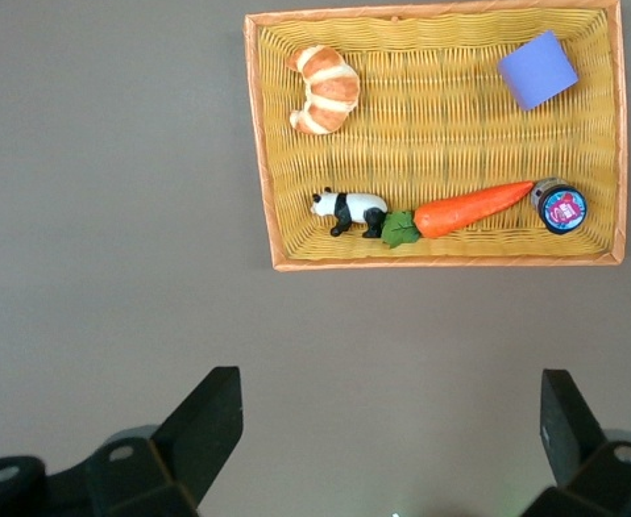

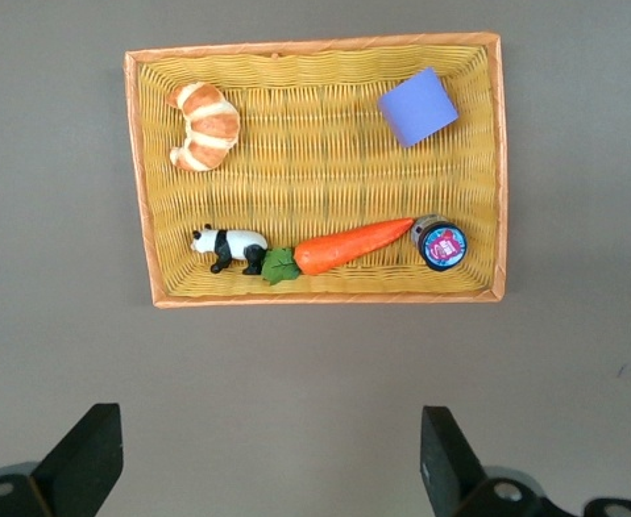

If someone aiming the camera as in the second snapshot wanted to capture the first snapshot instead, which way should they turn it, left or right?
left
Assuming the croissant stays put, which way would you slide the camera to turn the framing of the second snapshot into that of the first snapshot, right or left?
left
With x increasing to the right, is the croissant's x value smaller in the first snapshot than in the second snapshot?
no
